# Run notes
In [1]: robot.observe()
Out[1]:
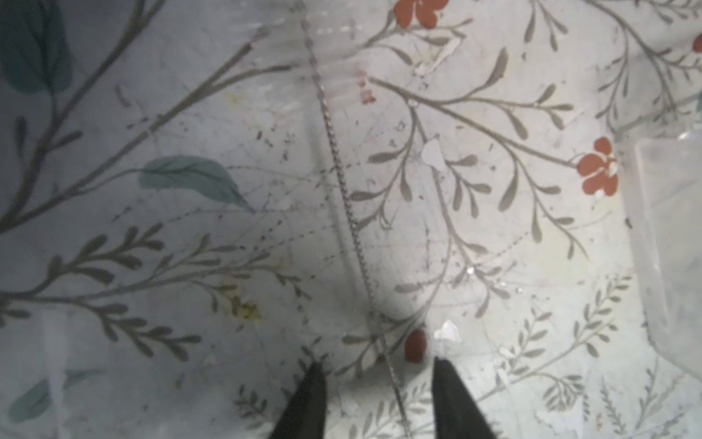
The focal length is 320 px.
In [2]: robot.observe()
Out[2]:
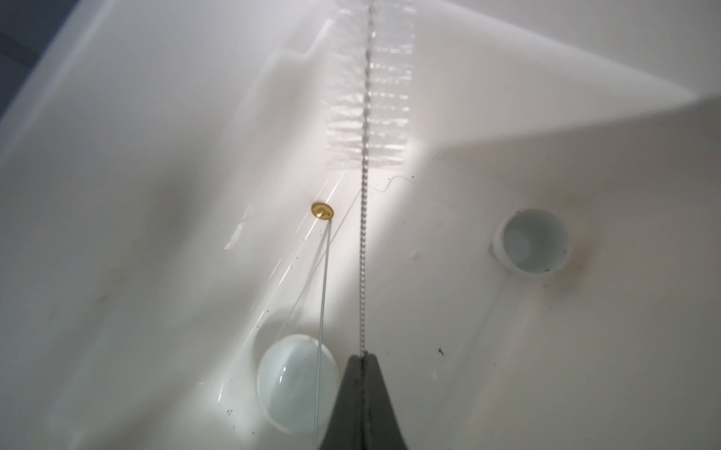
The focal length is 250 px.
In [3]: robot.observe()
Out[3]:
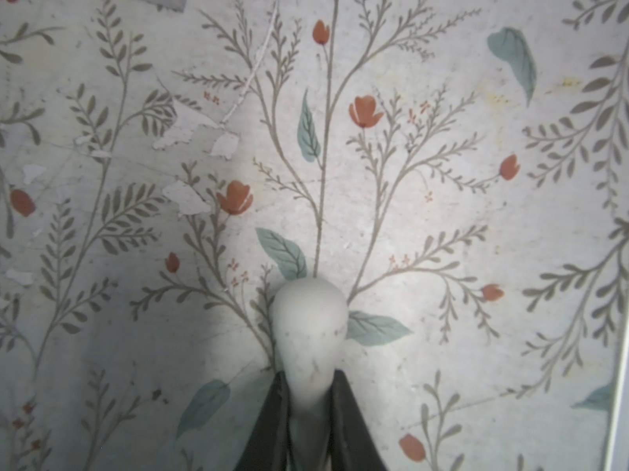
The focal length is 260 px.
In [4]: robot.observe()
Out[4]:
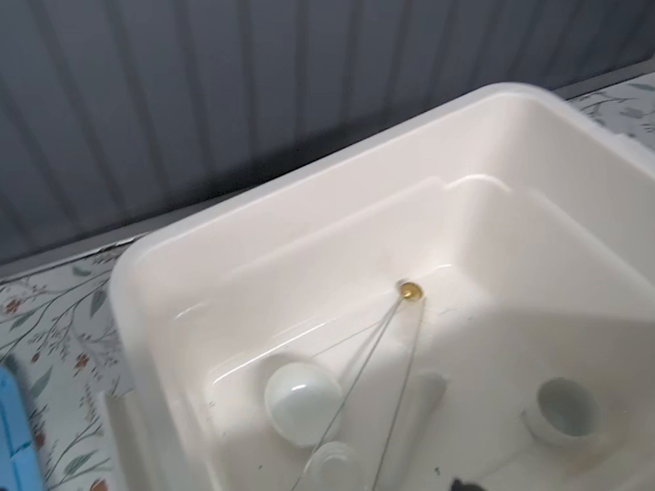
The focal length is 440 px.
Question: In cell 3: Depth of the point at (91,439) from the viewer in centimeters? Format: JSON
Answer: {"value_cm": 9.7}

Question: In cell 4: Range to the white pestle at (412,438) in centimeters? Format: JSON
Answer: {"value_cm": 37.4}

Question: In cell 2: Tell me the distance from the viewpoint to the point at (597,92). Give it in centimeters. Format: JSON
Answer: {"value_cm": 10.4}

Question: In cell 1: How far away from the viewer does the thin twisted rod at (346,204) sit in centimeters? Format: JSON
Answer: {"value_cm": 9.1}

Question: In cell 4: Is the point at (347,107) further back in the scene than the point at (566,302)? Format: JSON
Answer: {"value": true}

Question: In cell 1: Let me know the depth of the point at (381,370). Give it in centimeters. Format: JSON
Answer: {"value_cm": 10.4}

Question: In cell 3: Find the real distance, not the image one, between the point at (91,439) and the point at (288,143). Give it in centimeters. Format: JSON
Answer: {"value_cm": 12.8}

